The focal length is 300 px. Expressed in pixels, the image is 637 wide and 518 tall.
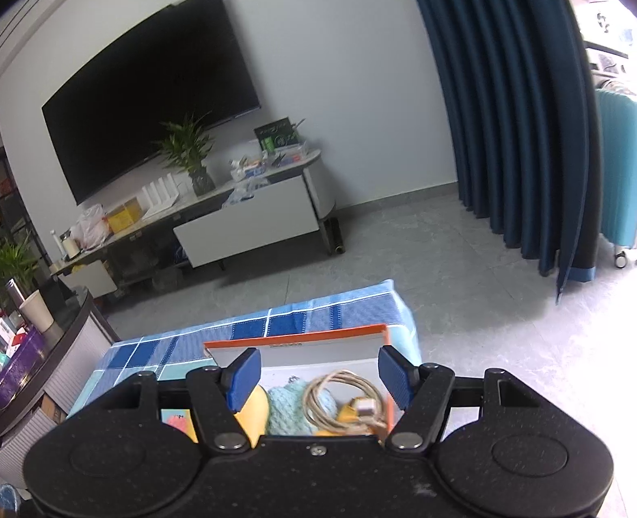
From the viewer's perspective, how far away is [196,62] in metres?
1.198

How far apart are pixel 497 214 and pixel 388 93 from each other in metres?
0.796

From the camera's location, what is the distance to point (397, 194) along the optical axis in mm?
1625

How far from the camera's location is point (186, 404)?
0.266ft

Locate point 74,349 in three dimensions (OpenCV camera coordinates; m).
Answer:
(-0.670, 0.232, 0.601)

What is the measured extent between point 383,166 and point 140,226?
1314 mm

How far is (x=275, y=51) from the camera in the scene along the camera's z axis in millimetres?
1258

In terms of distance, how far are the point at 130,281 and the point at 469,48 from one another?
1.964 metres

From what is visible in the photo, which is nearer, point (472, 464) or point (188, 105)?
point (472, 464)

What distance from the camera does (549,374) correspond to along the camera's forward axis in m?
0.547

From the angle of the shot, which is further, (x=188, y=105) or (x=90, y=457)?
(x=188, y=105)

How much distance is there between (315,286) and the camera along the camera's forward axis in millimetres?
1221

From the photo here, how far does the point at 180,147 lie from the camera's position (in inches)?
49.72

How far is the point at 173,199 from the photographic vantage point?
4.933 feet

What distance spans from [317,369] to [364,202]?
4.675 feet

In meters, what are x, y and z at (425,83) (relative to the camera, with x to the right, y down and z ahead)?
(0.541, -0.902, 1.295)

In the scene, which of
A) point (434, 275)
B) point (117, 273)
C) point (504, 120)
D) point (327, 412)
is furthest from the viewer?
point (117, 273)
